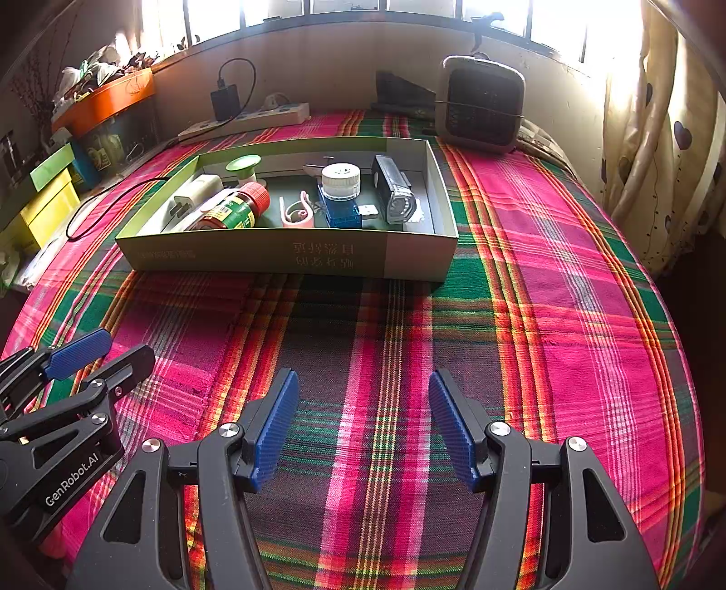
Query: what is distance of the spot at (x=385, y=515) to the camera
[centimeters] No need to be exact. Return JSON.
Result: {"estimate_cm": 9}
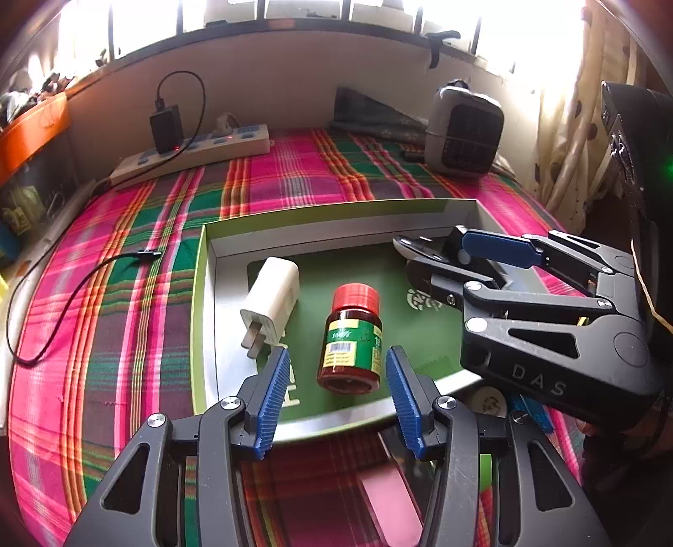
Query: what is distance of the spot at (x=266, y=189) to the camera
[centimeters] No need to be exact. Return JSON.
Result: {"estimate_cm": 26}
